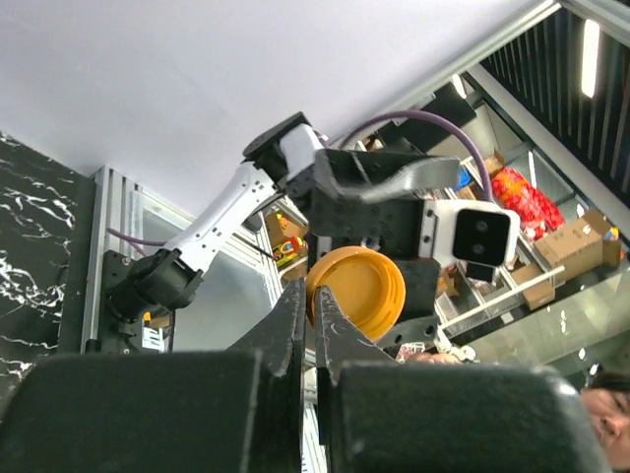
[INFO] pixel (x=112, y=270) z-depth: 25.1 inches
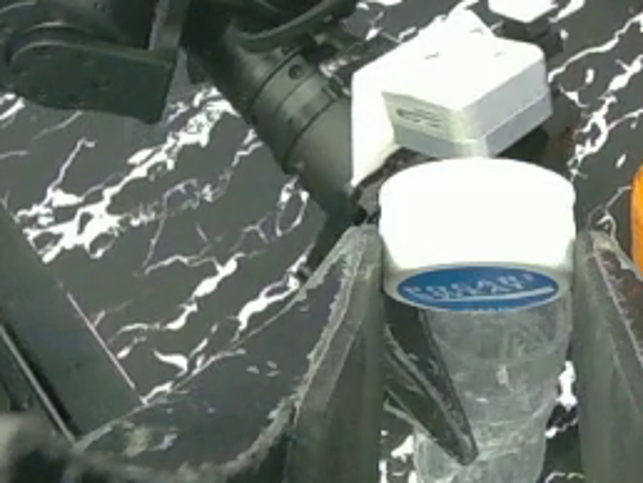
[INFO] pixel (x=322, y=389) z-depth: 3.6 inches
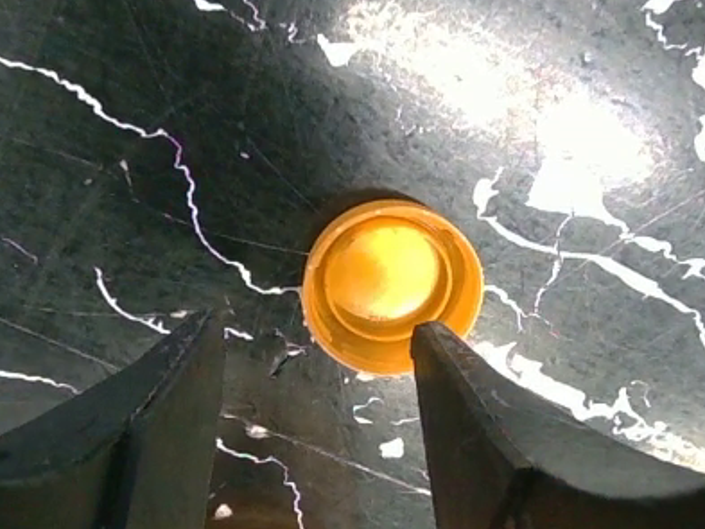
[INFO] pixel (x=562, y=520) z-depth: 2.7 inches
